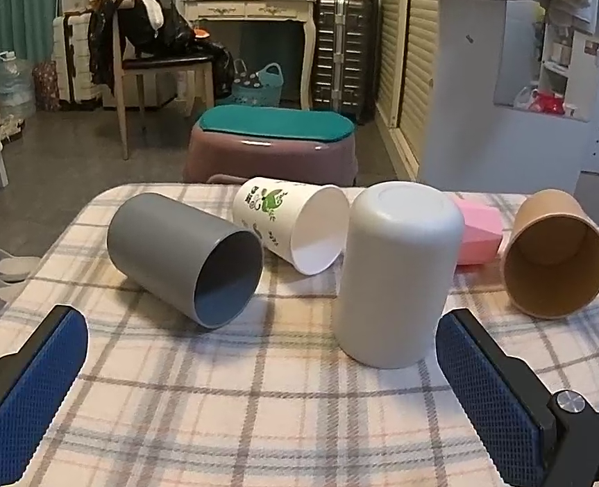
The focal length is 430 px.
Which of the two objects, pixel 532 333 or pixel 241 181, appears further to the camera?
pixel 241 181

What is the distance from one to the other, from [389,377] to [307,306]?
0.084 m

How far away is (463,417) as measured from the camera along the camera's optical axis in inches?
8.95

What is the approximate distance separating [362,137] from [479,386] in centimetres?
220.8

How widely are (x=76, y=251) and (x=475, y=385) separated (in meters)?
0.351

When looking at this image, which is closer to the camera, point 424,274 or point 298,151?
point 424,274

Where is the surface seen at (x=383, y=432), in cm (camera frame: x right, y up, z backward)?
(4.8, -10.7, -22.1)

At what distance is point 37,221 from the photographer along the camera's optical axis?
1302 millimetres

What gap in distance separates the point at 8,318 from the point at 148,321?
0.111m

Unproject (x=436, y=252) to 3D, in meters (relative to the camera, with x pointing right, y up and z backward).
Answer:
(0.073, -0.006, -0.221)

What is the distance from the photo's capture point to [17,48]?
8.532 ft

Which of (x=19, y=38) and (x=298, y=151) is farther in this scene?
(x=19, y=38)

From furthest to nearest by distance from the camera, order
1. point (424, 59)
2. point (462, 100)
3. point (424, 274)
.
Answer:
point (424, 59) > point (462, 100) > point (424, 274)

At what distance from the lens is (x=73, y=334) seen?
0.096 m

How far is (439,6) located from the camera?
102.4 centimetres

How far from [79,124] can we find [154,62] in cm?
92.6

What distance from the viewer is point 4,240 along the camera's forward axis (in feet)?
3.870

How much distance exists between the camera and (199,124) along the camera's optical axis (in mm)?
791

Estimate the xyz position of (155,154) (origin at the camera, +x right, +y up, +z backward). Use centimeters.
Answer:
(-66.2, 40.3, -186.5)

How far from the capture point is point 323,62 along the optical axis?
2191 millimetres

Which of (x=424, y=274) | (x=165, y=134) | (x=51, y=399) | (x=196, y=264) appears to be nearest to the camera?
(x=51, y=399)

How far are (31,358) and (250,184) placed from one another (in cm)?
29.2

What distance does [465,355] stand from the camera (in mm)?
98
